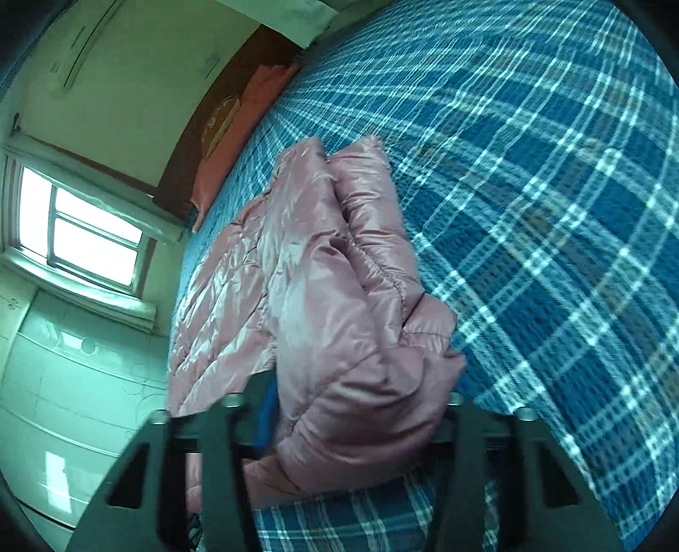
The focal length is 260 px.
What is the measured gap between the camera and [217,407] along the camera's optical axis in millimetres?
73

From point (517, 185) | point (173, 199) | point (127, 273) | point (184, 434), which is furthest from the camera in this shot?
point (127, 273)

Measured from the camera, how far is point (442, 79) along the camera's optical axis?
158 millimetres

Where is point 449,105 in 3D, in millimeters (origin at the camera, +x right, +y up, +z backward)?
(77, 129, -145)

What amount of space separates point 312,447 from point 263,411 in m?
0.021

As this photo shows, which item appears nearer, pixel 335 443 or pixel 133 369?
pixel 335 443

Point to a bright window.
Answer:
[81, 229]

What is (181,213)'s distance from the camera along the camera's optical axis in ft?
5.019

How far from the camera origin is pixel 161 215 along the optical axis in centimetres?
142.3

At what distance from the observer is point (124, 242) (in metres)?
1.636

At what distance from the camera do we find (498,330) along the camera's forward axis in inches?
3.52

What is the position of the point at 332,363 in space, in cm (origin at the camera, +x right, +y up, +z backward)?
(-0.3, -2.2, -7.1)

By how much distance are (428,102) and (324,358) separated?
20.2cm

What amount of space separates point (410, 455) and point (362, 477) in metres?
0.019

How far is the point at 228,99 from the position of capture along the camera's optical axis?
0.967 m

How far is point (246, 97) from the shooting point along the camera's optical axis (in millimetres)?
957

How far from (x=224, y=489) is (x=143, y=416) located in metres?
2.428

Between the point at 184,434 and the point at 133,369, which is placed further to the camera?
the point at 133,369
